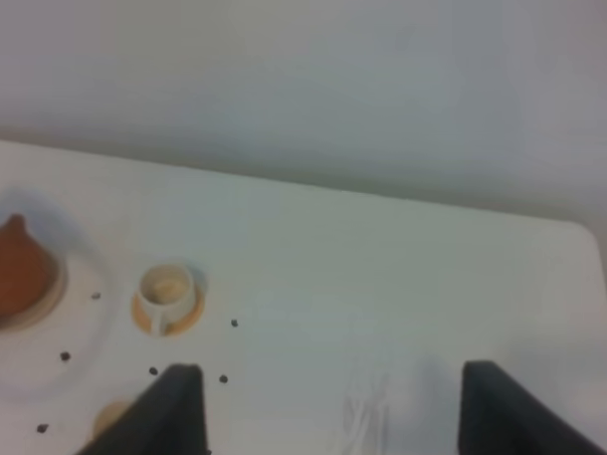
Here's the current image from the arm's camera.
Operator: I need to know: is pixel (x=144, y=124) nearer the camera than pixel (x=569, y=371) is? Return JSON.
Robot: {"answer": false}
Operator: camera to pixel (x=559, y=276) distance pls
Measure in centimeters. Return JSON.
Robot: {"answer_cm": 69.6}
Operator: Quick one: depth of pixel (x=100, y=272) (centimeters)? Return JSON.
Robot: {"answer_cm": 66.6}
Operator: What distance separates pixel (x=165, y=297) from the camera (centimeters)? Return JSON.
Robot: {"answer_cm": 62.6}
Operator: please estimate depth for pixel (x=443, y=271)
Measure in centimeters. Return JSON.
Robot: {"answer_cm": 69.1}
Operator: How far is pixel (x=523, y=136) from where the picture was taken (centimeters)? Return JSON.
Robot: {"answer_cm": 68.6}
